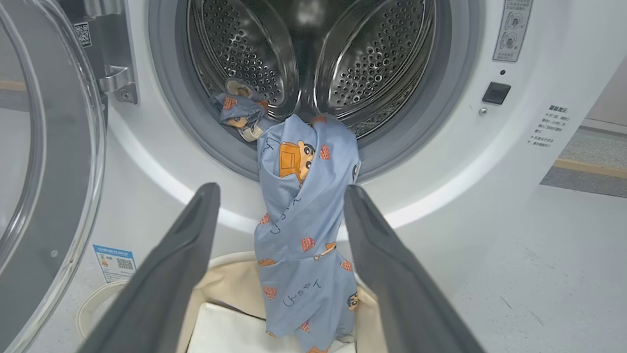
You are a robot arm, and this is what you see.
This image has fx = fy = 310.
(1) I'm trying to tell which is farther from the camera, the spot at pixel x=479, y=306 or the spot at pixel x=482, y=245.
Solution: the spot at pixel x=479, y=306
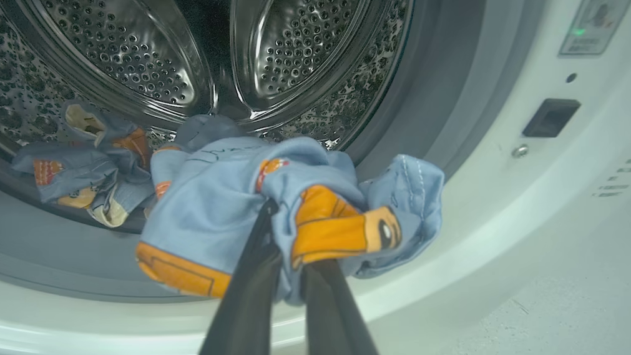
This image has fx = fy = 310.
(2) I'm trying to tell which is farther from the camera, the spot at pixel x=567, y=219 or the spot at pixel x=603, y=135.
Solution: the spot at pixel x=567, y=219
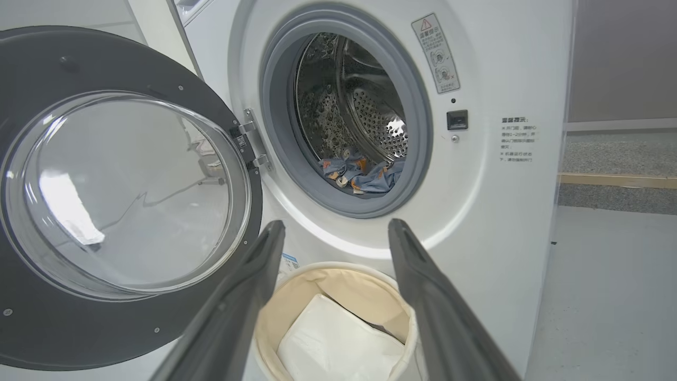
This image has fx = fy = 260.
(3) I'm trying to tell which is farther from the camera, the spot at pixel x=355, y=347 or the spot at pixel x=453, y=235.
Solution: the spot at pixel x=355, y=347
